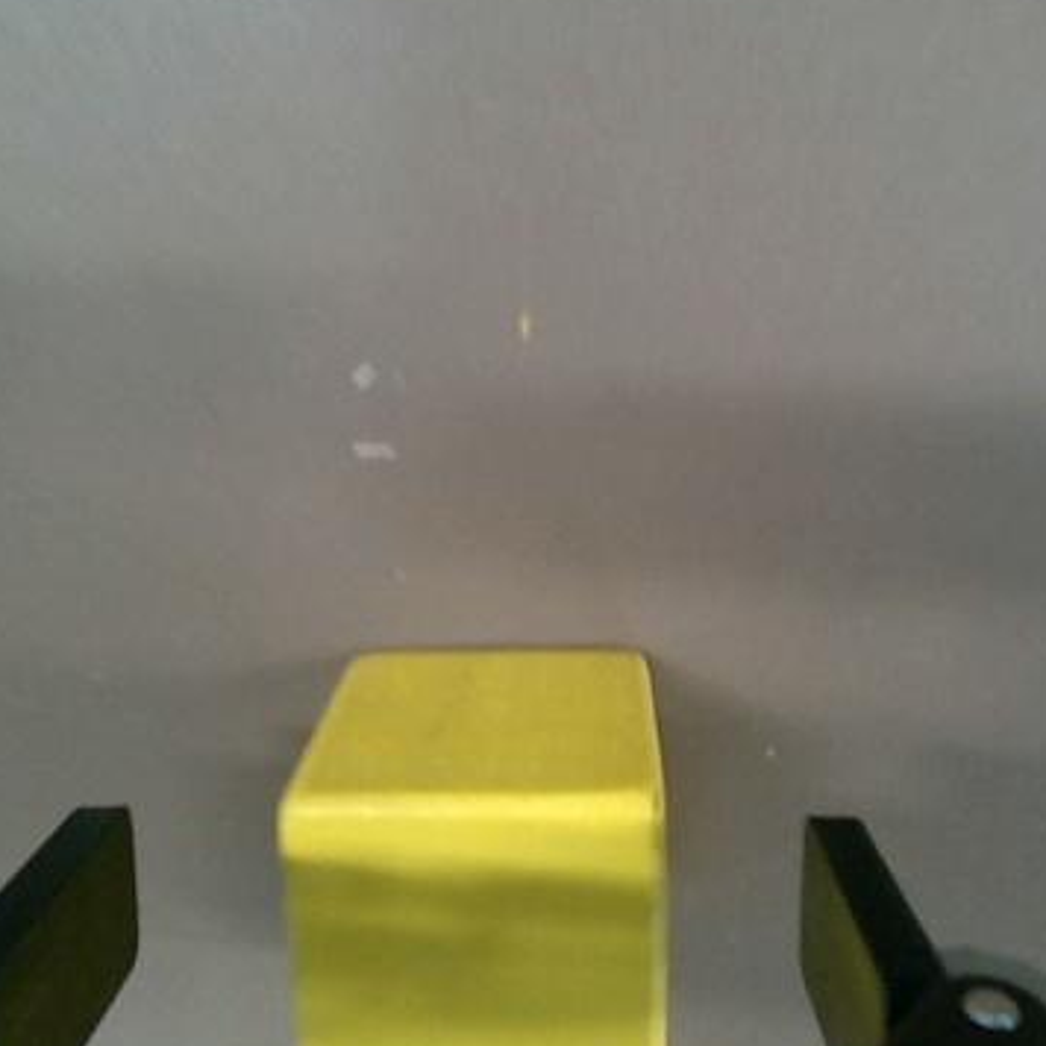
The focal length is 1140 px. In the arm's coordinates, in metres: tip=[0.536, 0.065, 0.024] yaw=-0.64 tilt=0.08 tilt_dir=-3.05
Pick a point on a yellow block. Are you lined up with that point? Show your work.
Yellow block: at (471, 815)
Spot straight below the gripper: (479, 844)
Gap right in the image: about 0.002 m
Gap up in the image: about 0.018 m
Image right, in the arm's axes = (cos(yaw), sin(yaw)) = (cos(-0.64), sin(-0.64)) = (0.802, -0.597)
Image up, in the arm's axes = (-sin(yaw), cos(yaw)) = (0.597, 0.802)
Move = gap right * image right + gap up * image up = 0.002 * (0.802, -0.597) + 0.018 * (0.597, 0.802) = (0.012, 0.013) m
New position = tip + move = (0.536, 0.065) + (0.012, 0.013) = (0.548, 0.078) m
Distance to move = sqrt(0.012^2 + 0.013^2) = 0.018 m
Lined up (within 0.02 m)? 0.018 < 0.02, so yes
